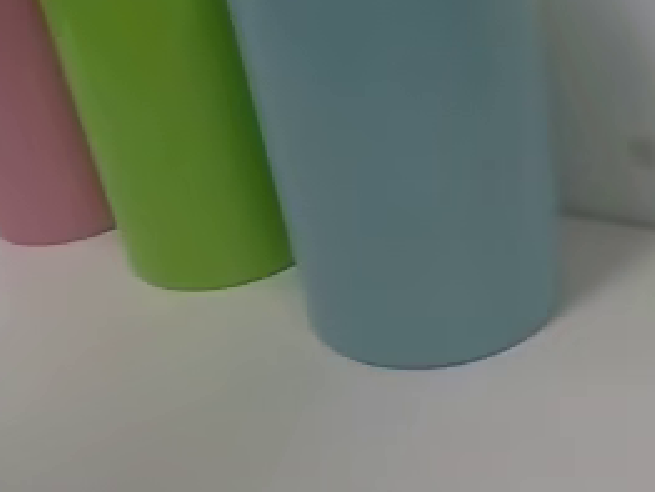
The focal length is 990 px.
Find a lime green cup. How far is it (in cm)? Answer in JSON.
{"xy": [141, 26], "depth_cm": 55.5}
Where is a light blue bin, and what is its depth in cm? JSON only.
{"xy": [398, 88], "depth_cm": 45.0}
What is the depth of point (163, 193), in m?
0.606
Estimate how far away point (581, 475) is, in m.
0.429
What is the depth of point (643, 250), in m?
0.583
